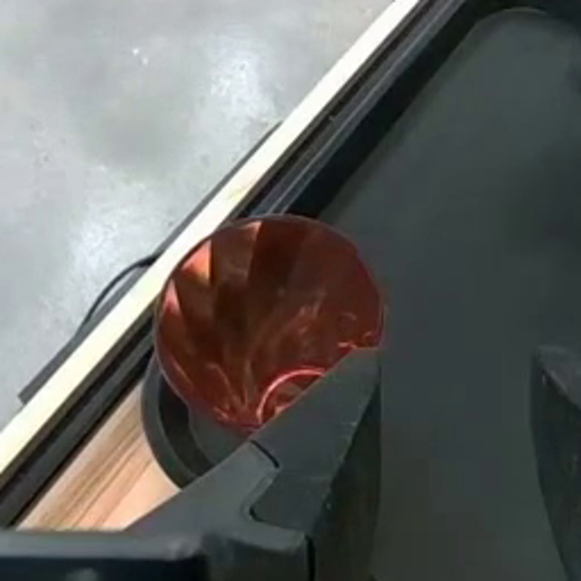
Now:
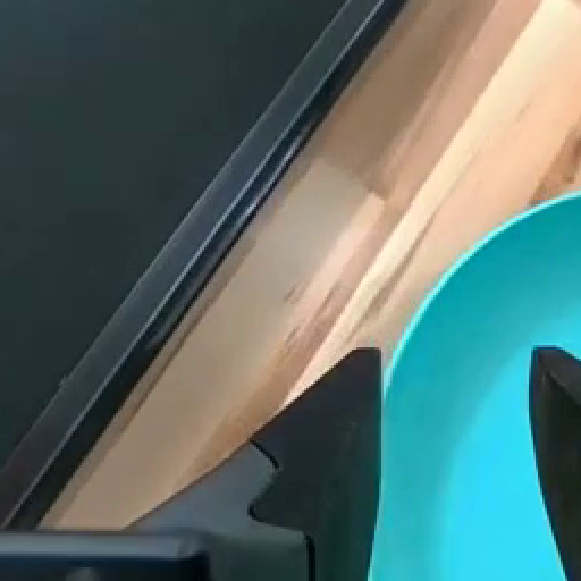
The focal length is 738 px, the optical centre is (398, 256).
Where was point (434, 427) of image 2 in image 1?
out of view
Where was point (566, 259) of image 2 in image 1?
out of view
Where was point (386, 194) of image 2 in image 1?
out of view
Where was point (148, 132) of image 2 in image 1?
out of view
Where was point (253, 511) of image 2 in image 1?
on the gripper
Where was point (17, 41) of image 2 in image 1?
out of view
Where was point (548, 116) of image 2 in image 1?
out of view
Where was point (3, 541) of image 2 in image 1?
on the gripper
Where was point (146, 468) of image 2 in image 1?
out of view
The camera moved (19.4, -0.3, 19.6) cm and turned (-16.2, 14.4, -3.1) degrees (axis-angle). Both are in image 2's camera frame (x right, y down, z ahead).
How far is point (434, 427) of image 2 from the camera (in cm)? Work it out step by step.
Same point in image 1: out of view, so can't triangulate
Depth: about 29.3 cm
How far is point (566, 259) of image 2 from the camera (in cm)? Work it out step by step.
Same point in image 1: out of view, so can't triangulate
Depth: about 31.8 cm
